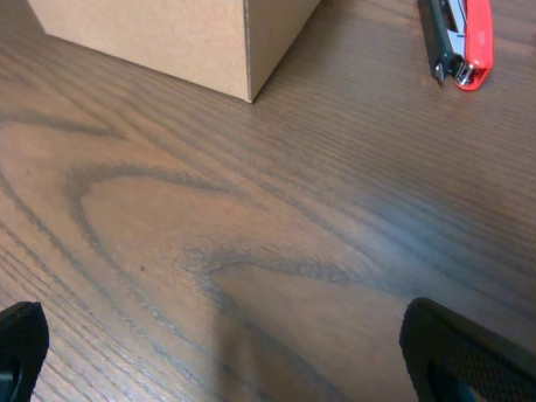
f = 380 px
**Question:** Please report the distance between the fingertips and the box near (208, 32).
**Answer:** 173 mm.

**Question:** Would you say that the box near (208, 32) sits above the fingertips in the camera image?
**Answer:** Yes.

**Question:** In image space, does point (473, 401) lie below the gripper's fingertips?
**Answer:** Yes.

